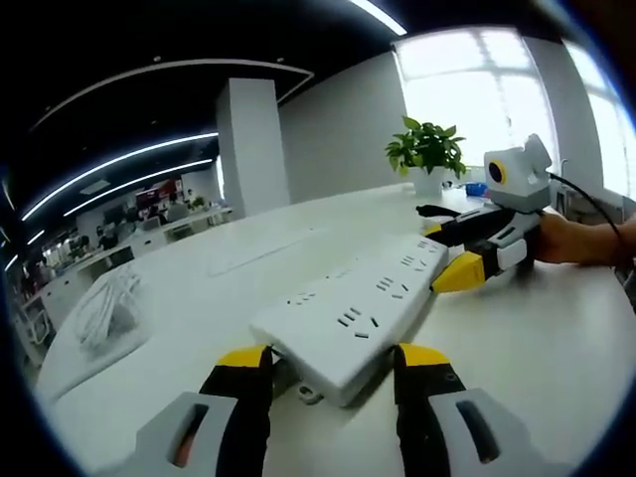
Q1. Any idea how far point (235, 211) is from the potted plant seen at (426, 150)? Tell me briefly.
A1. About 248 cm apart.

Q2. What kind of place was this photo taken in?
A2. An open-plan office

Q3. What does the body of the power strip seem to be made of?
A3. Hard plastic

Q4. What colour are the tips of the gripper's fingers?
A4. The gripper's fingertips are yellow.

